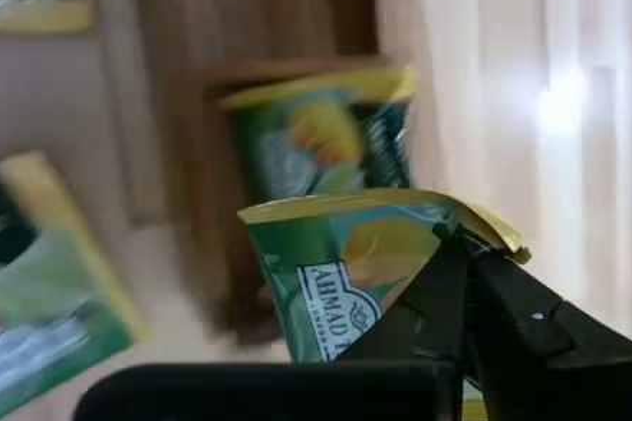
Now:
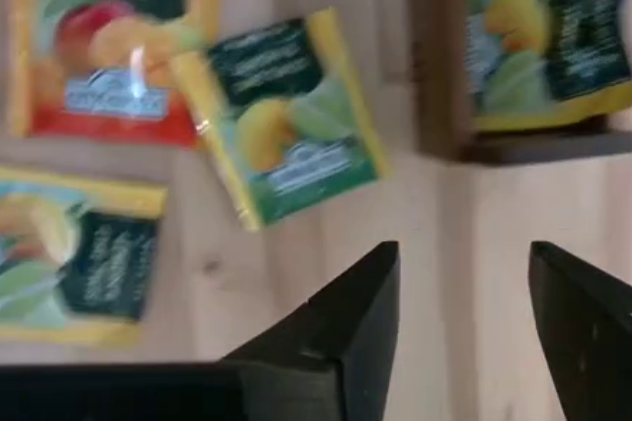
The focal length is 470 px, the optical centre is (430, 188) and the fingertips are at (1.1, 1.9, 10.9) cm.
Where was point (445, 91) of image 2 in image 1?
[198, 234]
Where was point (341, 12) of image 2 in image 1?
[54, 155]
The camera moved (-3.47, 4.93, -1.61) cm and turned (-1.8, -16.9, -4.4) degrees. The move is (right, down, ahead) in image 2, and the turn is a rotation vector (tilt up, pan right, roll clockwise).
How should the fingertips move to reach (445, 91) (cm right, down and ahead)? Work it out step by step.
In image 1: (198, 234)
Lens distortion: small
Without the rotation = (198, 234) rotated by (1.8, 16.9, 4.4) degrees = (351, 204)
Parallax in y = 204 - 91 = 113 px
Pixels from centre = 204 - 188 = 16 px
Depth = (focal length · move down - pixels from centre · move ahead) / parallax = (470 · 4.93 - 16 · (-1.61)) / 113 = (2317.1 - (-25.76)) / 113 = 2342.86 / 113 = 20.7 cm
Right of the camera = (x - centre x) · depth / focal length = (445 - 430) · 20.7 / 470 = 0.7 cm
Down from the camera = (y - centre y) · depth / focal length = (91 - 188) · 20.7 / 470 = -4.3 cm
From the fingertips = (right, down, depth) - fingertips = (0.7, -4.3, 20.7) - (1.1, 1.9, 10.9) = (-0.4, -6.2, 9.8) cm
Is that point where the fingertips would close? no
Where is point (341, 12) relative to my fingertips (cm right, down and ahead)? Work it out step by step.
In image 1: (54, 155)
Lens distortion: small
Without the rotation = (54, 155) rotated by (1.8, 16.9, 4.4) degrees = (245, 127)
Parallax in y = 127 - 12 = 115 px
Pixels from centre = 127 - 188 = -61 px
Depth = (focal length · move down - pixels from centre · move ahead) / parallax = (470 · 4.93 - (-61) · (-1.61)) / 115 = (2317.1 - 98.21) / 115 = 2218.89 / 115 = 19.3 cm
Right of the camera = (x - centre x) · depth / focal length = (341 - 430) · 19.3 / 470 = -3.7 cm
Down from the camera = (y - centre y) · depth / focal length = (12 - 188) · 19.3 / 470 = -7.2 cm
From the fingertips = (right, down, depth) - fingertips = (-3.7, -7.2, 19.3) - (1.1, 1.9, 10.9) = (-4.8, -9.1, 8.4) cm
Is that point where the fingertips would close? no
